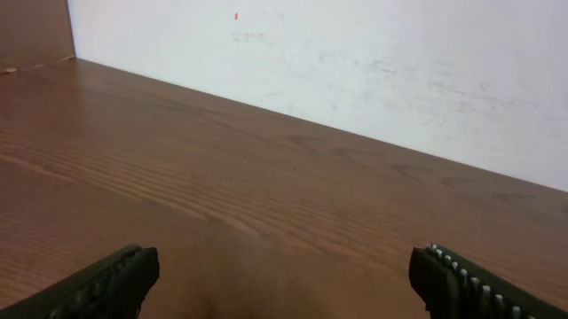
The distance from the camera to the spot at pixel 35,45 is 0.54 m.
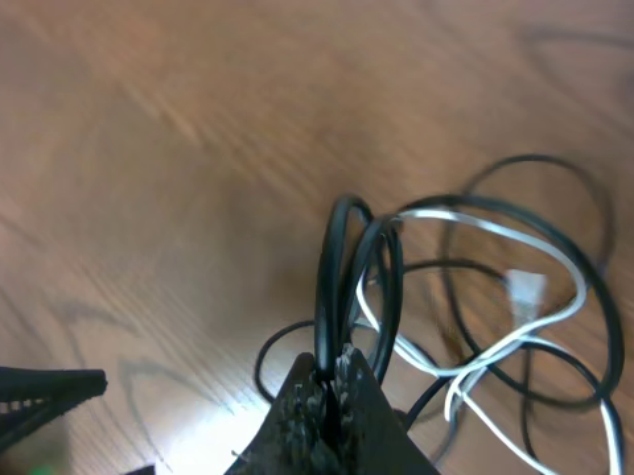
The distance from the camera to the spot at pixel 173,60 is 0.46 m.
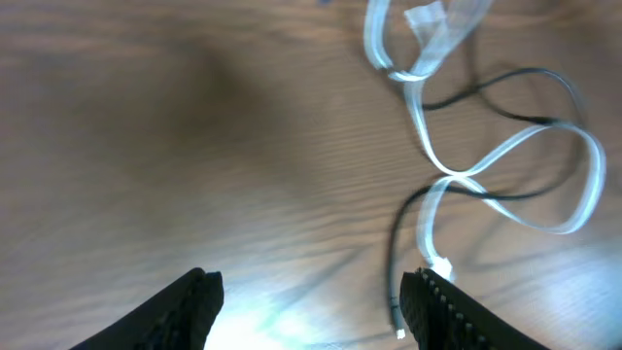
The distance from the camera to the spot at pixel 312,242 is 0.25 m.
